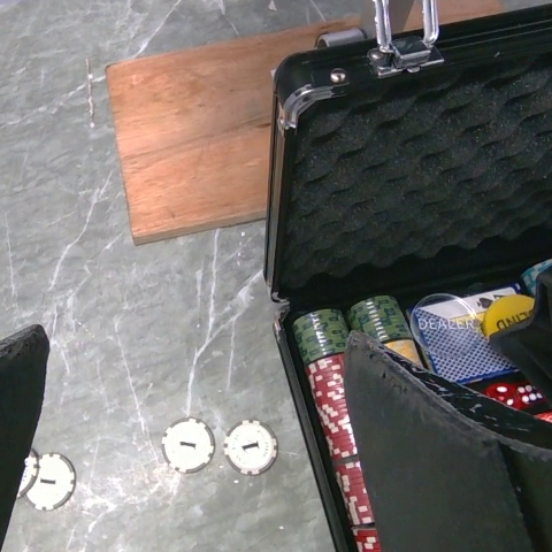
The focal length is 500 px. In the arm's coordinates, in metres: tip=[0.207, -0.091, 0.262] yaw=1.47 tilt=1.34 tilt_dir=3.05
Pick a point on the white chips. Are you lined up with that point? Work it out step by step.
White chips: at (191, 444)
Where the gripper would land, going straight down: (216, 448)
Error right in the picture ≈ -0.019 m
Error up in the picture ≈ 0.003 m
Picture right, in the arm's axes = (cos(yaw), sin(yaw)) = (cos(1.47), sin(1.47)) = (0.101, 0.995)
Picture up, in the arm's axes = (-sin(yaw), cos(yaw)) = (-0.995, 0.101)
Move = error right * picture right + error up * picture up = -0.019 * (0.101, 0.995) + 0.003 * (-0.995, 0.101) = (-0.005, -0.019) m
New position = tip + move = (0.207, -0.091) + (-0.005, -0.019) = (0.202, -0.110) m
Distance to move = sqrt((-0.005)^2 + (-0.019)^2) = 0.01965 m
Lined up (within 0.02 m)? 0.01965 < 0.02, so yes
